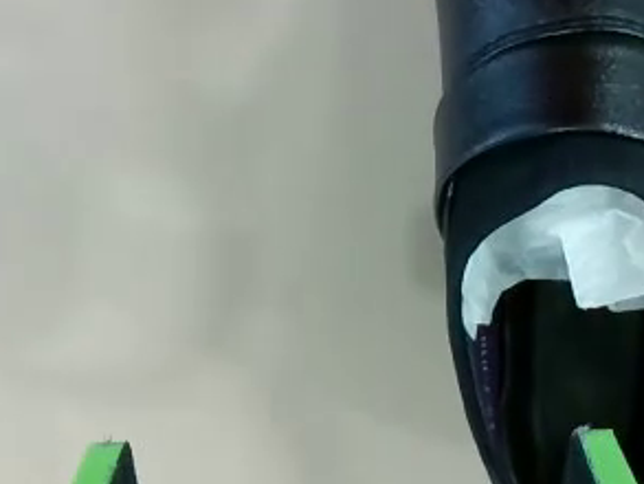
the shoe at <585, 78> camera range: 16 cm
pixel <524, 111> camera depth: 16 cm
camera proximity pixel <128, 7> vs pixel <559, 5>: pixel <559, 5>
